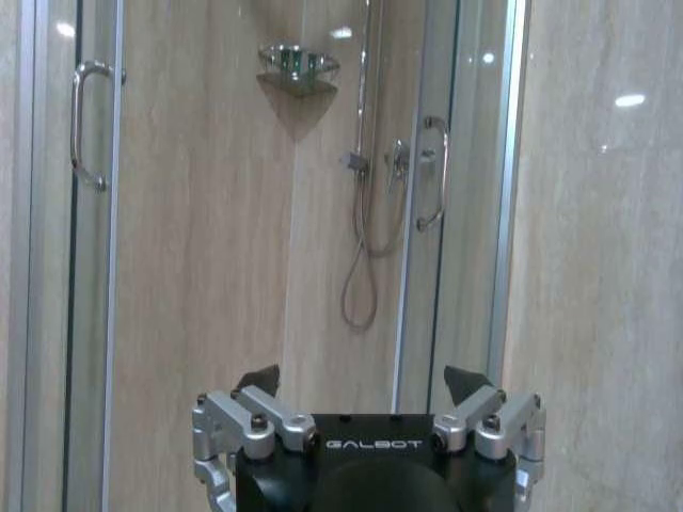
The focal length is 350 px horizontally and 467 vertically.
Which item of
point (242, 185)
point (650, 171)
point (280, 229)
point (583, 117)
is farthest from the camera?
point (280, 229)

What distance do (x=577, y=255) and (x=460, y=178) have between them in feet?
1.086

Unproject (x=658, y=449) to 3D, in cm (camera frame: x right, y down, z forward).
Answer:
(65.4, 29.7, 72.2)

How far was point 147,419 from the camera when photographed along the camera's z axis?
42.47 inches

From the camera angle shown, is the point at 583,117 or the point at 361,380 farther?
the point at 361,380

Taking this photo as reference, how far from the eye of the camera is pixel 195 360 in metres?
1.189

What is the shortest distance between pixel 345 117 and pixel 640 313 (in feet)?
3.186

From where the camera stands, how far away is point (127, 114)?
0.991 meters

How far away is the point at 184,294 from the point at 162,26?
0.623 metres

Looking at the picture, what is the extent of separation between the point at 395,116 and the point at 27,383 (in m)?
1.139

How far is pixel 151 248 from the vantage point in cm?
105.8

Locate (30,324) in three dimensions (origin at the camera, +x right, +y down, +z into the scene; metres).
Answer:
(-0.748, 0.117, 0.824)

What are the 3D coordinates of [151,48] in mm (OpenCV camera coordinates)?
(-573, -468, 1026)

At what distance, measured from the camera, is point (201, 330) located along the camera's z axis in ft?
3.924

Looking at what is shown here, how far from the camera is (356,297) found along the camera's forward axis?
124.0cm

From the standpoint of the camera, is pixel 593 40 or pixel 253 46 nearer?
pixel 593 40

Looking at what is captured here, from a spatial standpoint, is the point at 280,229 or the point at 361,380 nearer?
the point at 361,380

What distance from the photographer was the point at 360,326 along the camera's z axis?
48.29 inches

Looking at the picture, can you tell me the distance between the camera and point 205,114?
3.812 feet

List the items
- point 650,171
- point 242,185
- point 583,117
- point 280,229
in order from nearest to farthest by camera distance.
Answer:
point 650,171 → point 583,117 → point 242,185 → point 280,229

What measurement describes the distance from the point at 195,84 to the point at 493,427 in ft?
4.041

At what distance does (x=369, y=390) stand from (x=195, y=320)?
619 mm

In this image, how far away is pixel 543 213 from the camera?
861mm
